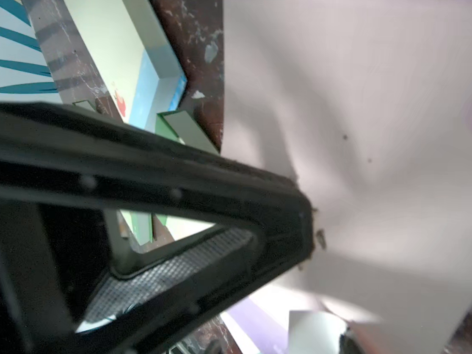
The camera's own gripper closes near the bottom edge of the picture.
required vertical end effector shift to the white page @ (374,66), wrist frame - up by 3 inches
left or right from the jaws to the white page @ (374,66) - right
